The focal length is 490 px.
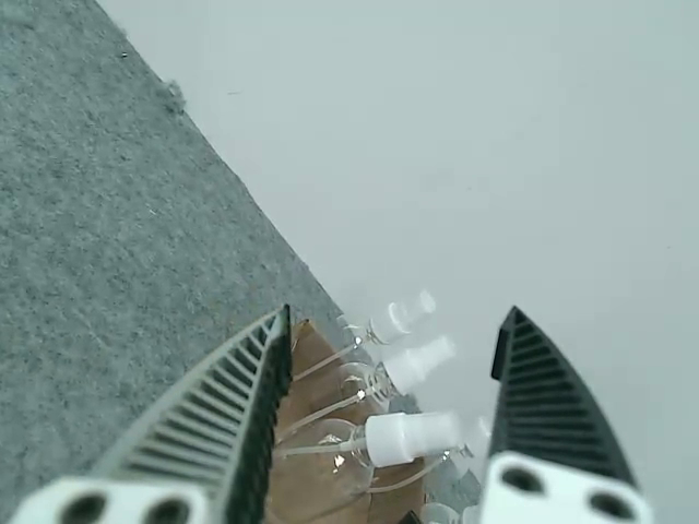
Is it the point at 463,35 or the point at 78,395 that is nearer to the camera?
the point at 78,395

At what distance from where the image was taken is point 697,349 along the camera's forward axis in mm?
480

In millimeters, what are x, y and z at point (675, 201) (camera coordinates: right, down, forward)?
(287, -55, 435)

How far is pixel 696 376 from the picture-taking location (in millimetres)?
490

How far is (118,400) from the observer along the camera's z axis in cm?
25.3

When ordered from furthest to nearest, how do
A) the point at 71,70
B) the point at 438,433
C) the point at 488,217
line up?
the point at 488,217 > the point at 71,70 > the point at 438,433

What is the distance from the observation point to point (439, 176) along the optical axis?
1.509 ft

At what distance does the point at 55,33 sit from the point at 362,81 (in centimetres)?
24.3

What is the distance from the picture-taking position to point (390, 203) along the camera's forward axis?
0.478m

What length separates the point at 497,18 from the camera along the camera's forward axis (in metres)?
0.402

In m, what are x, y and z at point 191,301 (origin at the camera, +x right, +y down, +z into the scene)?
(-0.108, 0.026, 0.338)

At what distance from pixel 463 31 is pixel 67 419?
39.2 centimetres

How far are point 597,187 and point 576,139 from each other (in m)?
0.049

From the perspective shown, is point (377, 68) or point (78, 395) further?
point (377, 68)

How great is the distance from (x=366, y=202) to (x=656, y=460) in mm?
421

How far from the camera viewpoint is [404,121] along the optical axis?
0.446 m

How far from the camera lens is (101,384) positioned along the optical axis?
24.9 cm

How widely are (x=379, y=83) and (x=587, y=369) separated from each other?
35.3 centimetres

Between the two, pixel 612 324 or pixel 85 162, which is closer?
pixel 85 162

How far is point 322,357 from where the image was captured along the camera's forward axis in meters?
0.362

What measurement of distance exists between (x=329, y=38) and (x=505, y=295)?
0.293m

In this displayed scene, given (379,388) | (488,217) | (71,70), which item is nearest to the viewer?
(379,388)

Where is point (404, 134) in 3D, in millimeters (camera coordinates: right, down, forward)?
(51, -118, 450)
